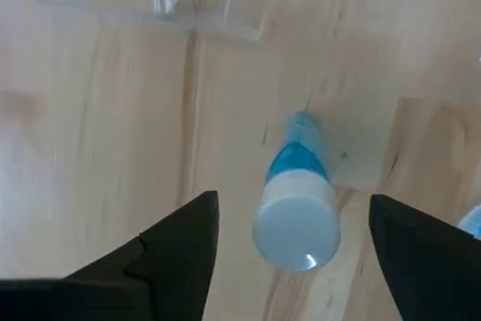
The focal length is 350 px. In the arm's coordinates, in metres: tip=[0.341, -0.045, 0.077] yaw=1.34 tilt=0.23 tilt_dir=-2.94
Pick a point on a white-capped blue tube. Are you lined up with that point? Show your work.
White-capped blue tube: at (295, 223)
Going straight down, the gripper lands at: (295, 208)
Offset right in the picture ~ 0.000 m
Offset up in the picture ~ 0.000 m
Picture right, in the arm's axes = (cos(yaw), sin(yaw)) = (cos(1.34), sin(1.34)) = (0.229, 0.973)
Picture up, in the arm's axes = (-sin(yaw), cos(yaw)) = (-0.973, 0.229)
Move = offset right * picture right + offset up * picture up = 0.000 * (0.229, 0.973) + 0.000 * (-0.973, 0.229) = (0.000, 0.000) m
Target = tip + move = (0.341, -0.045) + (0.000, 0.000) = (0.341, -0.045) m
Distance to move = sqrt(0.000**2 + 0.000**2) = 0.000 m
Lined up (within 0.02 m)? 0.000 < 0.02, so yes
